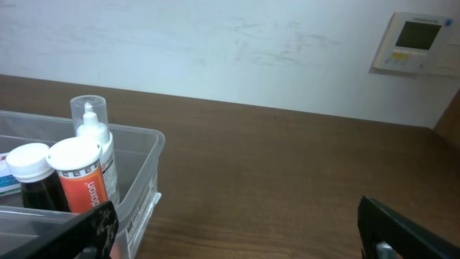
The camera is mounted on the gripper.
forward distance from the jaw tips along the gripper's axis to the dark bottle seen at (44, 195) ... 8 cm
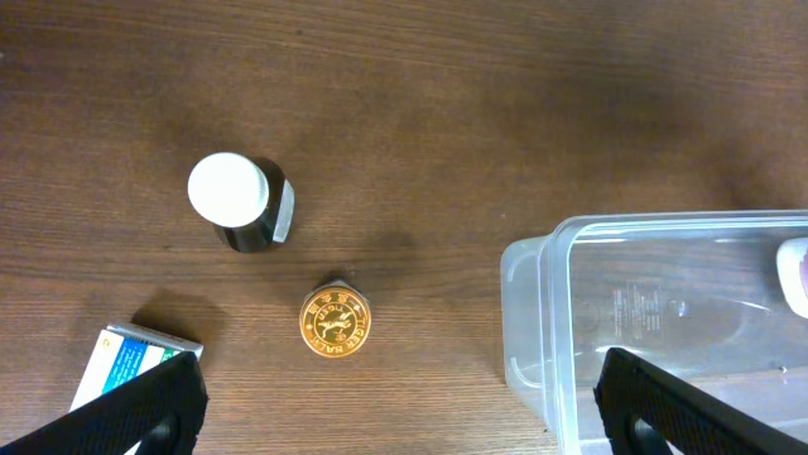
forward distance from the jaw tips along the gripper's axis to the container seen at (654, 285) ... 20 cm
